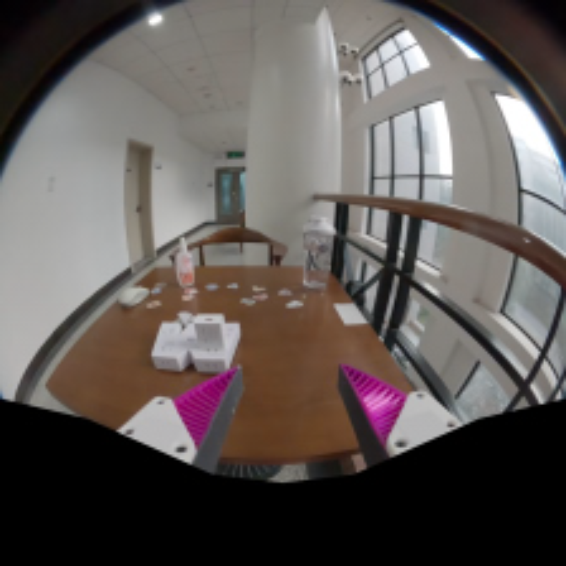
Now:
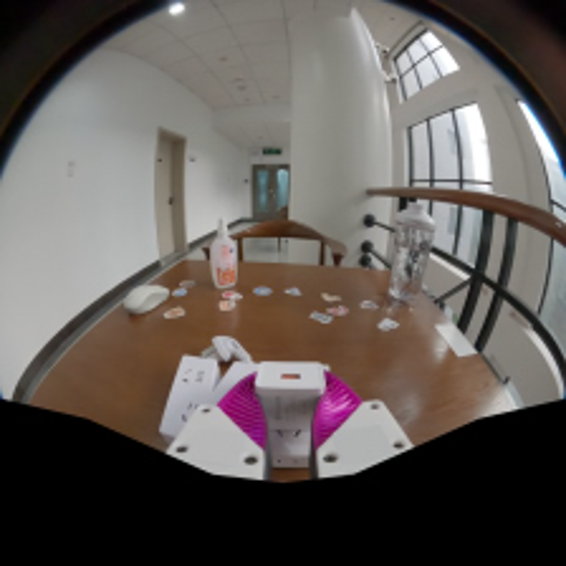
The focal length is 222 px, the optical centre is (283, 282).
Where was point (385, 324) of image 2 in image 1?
[292, 304]
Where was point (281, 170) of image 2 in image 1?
[243, 173]
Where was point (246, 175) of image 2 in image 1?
[210, 179]
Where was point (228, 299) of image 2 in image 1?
[188, 293]
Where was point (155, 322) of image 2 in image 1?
[141, 311]
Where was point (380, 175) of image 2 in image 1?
[327, 180]
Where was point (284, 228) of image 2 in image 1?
[237, 234]
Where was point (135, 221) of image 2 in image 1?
[107, 231]
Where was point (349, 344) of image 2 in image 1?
[262, 316]
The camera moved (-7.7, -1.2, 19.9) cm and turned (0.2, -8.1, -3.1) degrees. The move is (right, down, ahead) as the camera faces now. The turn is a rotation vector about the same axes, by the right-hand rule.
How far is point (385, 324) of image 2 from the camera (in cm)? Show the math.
In image 1: (292, 304)
Lens distortion: too large to triangulate
Estimated depth ≈ 34.6 cm
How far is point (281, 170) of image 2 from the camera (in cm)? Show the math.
In image 1: (243, 173)
Lens distortion: too large to triangulate
Estimated depth ≈ 682.8 cm
